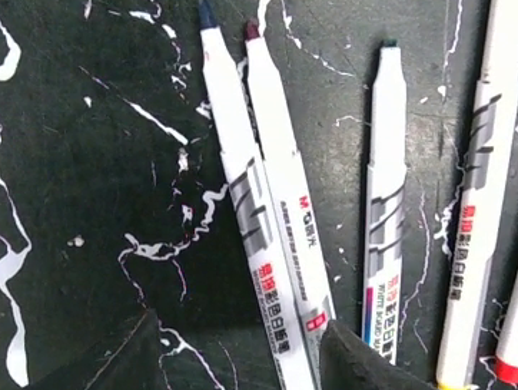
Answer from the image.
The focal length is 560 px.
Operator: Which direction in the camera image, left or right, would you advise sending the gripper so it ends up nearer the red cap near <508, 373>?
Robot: right
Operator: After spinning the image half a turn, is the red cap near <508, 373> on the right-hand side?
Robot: no
